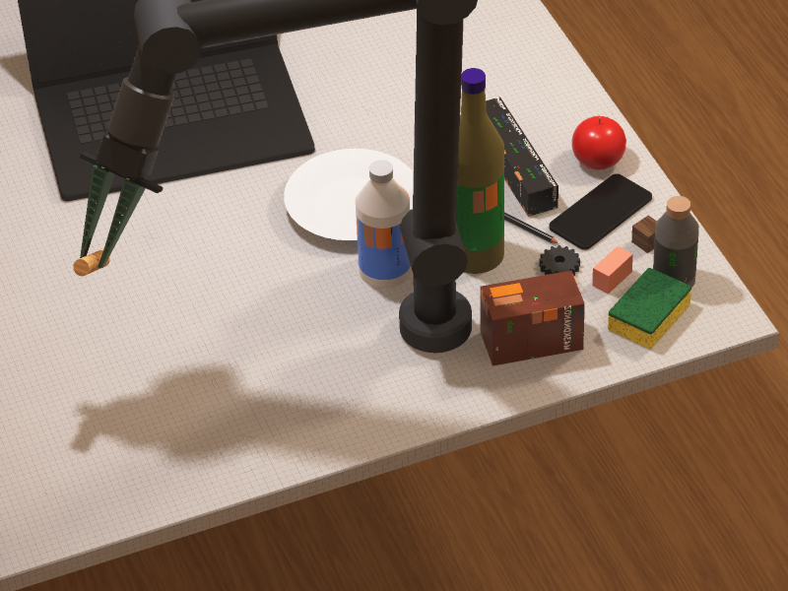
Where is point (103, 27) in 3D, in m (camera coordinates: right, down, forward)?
(-0.402, -0.372, 3.733)

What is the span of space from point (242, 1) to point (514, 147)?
0.634 metres

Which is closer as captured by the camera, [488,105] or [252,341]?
[252,341]

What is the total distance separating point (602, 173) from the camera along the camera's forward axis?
3615mm

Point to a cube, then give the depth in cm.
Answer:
(644, 233), 348.6 cm

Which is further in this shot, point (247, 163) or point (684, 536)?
point (684, 536)

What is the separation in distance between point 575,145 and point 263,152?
1.388 feet

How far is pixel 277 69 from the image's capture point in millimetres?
3772

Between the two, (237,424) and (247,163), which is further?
(247,163)

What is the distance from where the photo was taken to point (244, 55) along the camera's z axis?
12.454 ft

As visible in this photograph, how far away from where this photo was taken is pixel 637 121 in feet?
15.292

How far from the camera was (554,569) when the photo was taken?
12.966ft

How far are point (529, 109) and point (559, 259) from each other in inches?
12.05

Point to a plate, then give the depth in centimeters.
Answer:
(336, 189), 360.2 centimeters

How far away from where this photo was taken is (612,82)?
15.545 ft

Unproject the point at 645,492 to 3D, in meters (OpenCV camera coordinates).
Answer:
(0.379, 0.296, 4.055)

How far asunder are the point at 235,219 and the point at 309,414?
0.372 metres

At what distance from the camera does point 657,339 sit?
11.094 ft

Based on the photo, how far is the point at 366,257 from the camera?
11.295 feet
